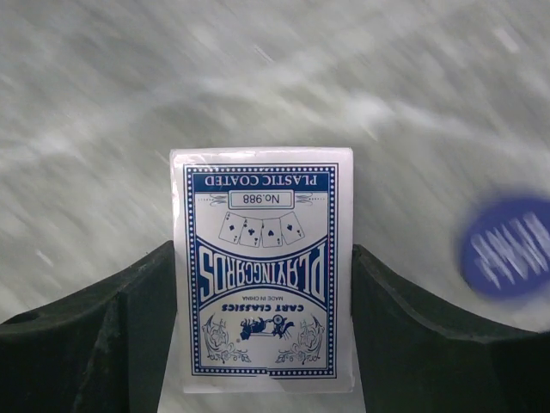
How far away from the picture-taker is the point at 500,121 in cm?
14.6

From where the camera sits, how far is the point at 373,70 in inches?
5.73

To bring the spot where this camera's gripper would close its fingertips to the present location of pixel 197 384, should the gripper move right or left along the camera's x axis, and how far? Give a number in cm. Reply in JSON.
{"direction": "left", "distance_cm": 2.5}

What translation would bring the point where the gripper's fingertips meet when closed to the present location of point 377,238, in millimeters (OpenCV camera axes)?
(46, -5, 5)

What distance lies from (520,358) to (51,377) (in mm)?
70

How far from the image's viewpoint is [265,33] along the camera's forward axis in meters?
0.145

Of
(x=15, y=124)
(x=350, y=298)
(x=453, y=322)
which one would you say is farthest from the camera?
(x=15, y=124)

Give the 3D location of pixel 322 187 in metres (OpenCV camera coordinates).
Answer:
(0.016, -0.007, 0.128)

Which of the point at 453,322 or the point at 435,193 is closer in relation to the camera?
the point at 453,322

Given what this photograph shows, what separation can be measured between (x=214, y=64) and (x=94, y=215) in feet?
0.262

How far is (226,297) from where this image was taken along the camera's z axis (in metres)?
0.133

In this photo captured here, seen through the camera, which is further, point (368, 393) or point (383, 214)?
point (383, 214)

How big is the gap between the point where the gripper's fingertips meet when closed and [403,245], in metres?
0.057

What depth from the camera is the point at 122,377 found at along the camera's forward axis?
0.089 m

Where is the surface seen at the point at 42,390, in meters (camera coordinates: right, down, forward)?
(-0.038, 0.030, 0.061)

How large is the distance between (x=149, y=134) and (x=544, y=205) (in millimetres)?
163

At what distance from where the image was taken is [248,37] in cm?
14.6

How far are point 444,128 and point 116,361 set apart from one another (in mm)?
138

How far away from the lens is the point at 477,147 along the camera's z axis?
5.82 inches

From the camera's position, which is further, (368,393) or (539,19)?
(539,19)

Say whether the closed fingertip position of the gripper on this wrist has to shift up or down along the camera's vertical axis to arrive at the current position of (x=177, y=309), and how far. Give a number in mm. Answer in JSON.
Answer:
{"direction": "down", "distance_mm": 19}

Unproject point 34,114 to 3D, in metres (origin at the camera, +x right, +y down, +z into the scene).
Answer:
(-0.098, -0.038, 0.153)

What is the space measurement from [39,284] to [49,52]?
0.097m

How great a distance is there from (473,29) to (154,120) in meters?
0.131

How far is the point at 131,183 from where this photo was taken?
0.155 m

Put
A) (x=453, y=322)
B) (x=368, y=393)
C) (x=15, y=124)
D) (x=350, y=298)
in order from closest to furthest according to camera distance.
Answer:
1. (x=453, y=322)
2. (x=368, y=393)
3. (x=350, y=298)
4. (x=15, y=124)

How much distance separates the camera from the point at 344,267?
131mm
